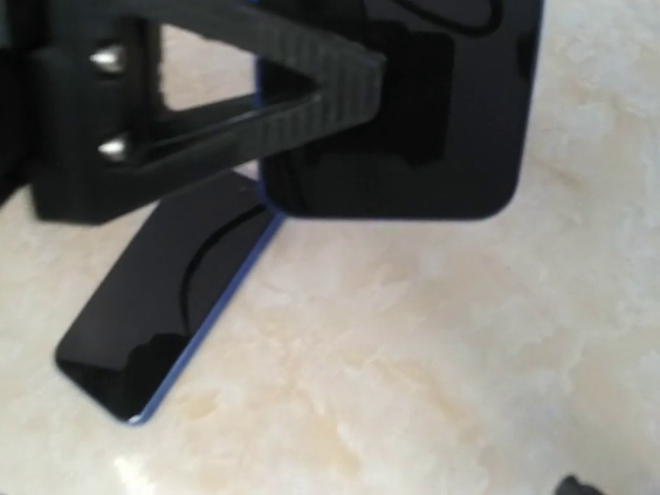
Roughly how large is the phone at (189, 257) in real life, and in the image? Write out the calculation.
Real size ~ 14.3 cm
Edge pixels: (92, 397), (245, 178)
Apparent size = sqrt((245 - 92)**2 + (397 - 178)**2) = 267 px
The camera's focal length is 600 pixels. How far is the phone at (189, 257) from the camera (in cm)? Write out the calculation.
Distance from the camera = focal length * real size / apparent size = 600 * 14.3 / 267 = 32.1 cm
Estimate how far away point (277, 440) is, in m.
0.267
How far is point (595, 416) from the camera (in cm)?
23.4
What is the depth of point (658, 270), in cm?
25.6
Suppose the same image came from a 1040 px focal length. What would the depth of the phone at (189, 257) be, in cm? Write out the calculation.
Distance from the camera = focal length * real size / apparent size = 1040 * 14.3 / 267 = 55.7 cm
